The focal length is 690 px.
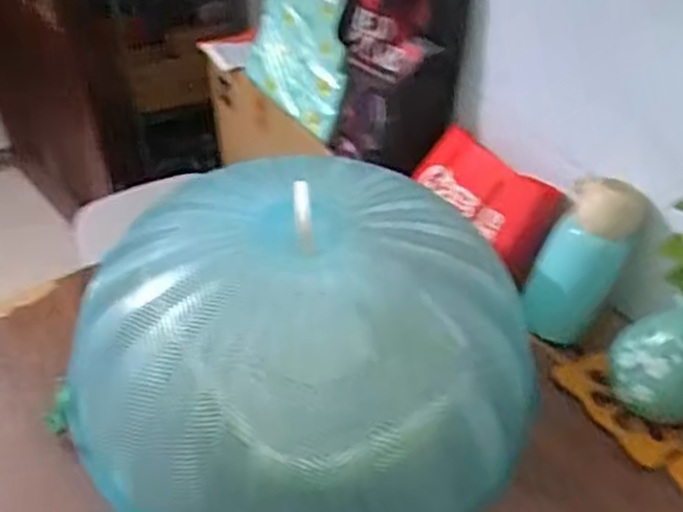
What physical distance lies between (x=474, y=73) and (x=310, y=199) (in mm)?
392

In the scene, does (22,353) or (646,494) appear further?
(22,353)

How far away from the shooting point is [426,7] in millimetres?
868

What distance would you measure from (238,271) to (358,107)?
0.439 meters

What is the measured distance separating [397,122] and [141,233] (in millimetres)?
433

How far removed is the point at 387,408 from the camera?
0.638 metres

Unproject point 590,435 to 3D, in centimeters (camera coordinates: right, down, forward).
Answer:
(25.8, 18.6, 71.3)

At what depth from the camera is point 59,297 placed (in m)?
0.835

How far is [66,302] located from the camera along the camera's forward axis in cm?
83.8

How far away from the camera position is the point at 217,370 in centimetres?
60.7

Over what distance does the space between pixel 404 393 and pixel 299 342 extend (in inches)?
4.34

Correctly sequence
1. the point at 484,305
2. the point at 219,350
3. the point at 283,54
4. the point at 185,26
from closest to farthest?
the point at 219,350, the point at 484,305, the point at 283,54, the point at 185,26

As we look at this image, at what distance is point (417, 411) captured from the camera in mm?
643

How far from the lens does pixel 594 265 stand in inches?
30.23

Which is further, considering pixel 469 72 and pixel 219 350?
pixel 469 72

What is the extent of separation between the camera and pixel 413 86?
944 millimetres

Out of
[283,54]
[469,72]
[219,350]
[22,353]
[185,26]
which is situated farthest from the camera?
[185,26]

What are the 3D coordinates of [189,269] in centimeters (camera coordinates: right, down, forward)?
(-13.9, 1.2, 62.9)

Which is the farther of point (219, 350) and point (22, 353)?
point (22, 353)

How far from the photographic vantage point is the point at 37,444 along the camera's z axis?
2.317 ft

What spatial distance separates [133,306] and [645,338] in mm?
507

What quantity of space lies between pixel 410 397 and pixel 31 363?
0.469 meters

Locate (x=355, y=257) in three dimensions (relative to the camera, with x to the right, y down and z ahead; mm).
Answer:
(13, 1, 644)
